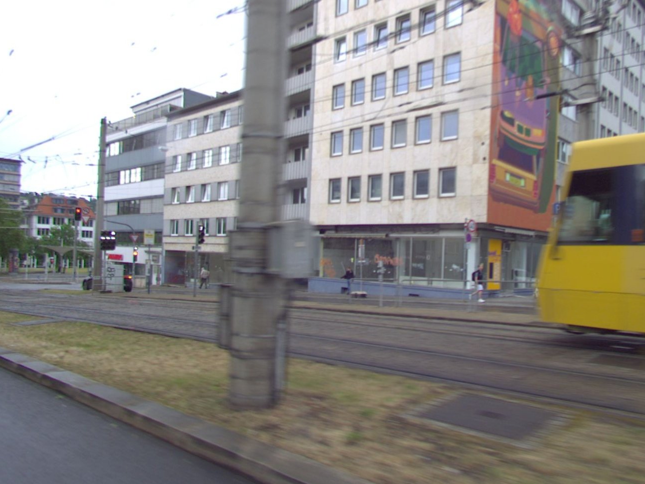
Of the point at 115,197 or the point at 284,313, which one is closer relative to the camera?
the point at 284,313

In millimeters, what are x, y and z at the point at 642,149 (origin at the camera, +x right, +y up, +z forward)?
(4830, 1351, 7221)

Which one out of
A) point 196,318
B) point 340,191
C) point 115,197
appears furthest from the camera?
point 115,197

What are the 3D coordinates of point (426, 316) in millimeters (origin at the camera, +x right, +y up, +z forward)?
(2726, -1898, 12879)

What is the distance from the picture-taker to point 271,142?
455 centimetres

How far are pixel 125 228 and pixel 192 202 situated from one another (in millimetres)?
12610

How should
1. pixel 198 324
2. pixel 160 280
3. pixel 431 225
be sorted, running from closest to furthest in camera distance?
pixel 198 324, pixel 431 225, pixel 160 280

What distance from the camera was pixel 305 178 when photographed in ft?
104

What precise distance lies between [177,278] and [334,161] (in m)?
23.4

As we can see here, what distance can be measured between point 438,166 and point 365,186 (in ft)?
15.8

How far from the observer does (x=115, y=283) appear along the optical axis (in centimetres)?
2896

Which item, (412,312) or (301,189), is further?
(301,189)

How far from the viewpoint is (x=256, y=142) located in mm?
4513

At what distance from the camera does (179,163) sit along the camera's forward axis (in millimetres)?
44469

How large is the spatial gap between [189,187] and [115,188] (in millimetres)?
14779

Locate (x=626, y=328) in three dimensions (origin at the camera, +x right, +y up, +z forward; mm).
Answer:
(4635, -1282, 7261)

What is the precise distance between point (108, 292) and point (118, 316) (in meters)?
16.1

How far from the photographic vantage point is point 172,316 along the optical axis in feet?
47.0

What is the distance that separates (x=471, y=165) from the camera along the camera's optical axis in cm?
2342

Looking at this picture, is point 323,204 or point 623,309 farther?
point 323,204

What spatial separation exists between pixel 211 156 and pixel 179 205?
5.99 meters

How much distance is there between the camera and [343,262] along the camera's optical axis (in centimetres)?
3333

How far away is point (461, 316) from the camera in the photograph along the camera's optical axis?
42.5 ft
